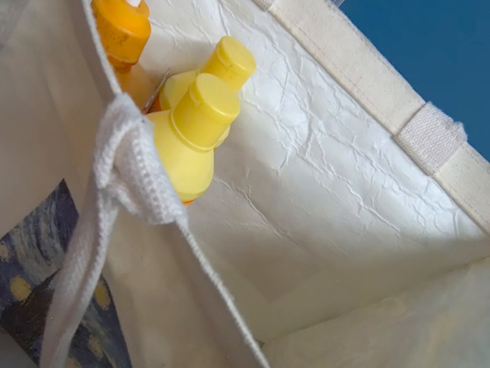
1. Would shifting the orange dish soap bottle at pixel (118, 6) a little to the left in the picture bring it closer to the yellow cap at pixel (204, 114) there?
no
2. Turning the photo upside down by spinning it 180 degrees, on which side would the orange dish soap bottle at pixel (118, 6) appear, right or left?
right
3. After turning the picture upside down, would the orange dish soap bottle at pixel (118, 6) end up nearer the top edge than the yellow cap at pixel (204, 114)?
no
